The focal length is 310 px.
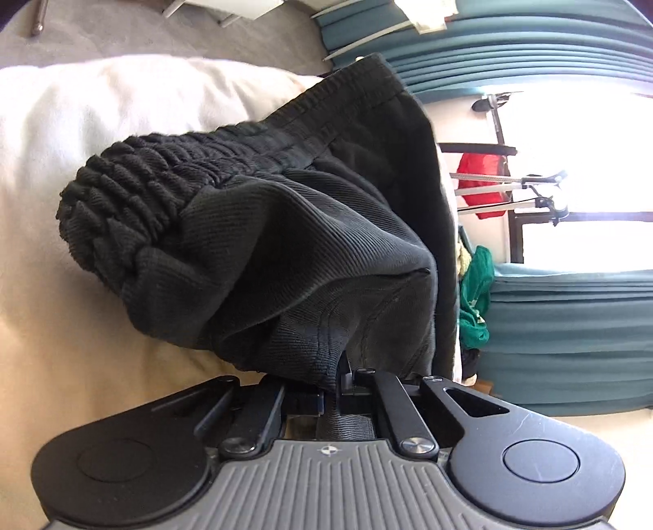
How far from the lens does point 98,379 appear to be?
9.5 cm

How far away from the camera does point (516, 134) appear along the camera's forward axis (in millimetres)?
1539

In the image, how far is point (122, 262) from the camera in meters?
0.073

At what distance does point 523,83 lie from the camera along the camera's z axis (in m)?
1.168

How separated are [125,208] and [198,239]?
28 millimetres

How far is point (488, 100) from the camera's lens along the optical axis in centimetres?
139.1

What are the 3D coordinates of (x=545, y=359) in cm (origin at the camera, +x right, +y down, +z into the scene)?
(155.8, 52.8, 178.3)

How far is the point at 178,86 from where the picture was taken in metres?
0.141

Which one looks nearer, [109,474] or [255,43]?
[109,474]

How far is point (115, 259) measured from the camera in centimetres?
7.3

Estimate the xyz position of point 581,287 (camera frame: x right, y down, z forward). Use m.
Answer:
(1.581, 0.005, 1.460)

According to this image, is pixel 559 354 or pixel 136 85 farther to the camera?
pixel 559 354

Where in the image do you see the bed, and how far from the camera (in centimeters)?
(82, 326), 9.1 centimeters

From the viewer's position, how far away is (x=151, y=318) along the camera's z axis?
7.4cm

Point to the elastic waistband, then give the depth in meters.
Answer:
[134, 191], 0.076 meters

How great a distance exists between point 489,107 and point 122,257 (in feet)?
6.479

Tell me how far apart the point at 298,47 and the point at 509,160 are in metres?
1.471

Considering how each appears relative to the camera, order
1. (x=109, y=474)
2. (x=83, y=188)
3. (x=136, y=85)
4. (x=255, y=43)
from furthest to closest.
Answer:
(x=255, y=43) > (x=136, y=85) > (x=83, y=188) > (x=109, y=474)

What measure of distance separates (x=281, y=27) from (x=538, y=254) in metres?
2.103
